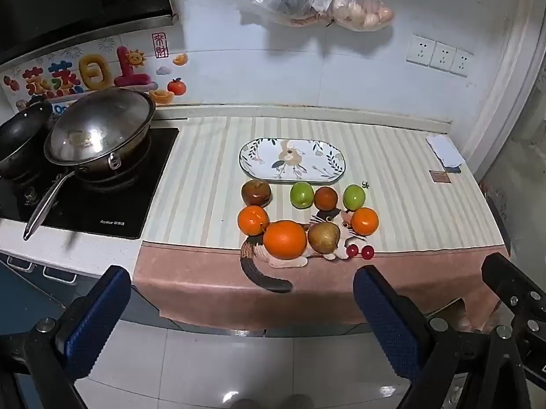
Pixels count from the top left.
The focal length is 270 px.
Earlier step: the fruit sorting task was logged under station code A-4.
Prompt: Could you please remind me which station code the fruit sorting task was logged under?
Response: Station code A-4.

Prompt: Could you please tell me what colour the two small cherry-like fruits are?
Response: The two small cherry-like fruits are red.

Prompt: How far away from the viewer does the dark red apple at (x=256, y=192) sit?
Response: 59.0 cm

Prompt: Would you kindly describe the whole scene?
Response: This is a kitchen counter covered with a cloth, with a group of assorted fruit and a patterned plate on it. A cooktop with pans sits to the left, and wall sockets are visible at the back. Dark gripper parts show along the lower edge of the view.

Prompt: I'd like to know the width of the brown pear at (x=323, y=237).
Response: 6.4 cm

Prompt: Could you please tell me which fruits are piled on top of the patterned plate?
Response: None; the patterned plate is empty.

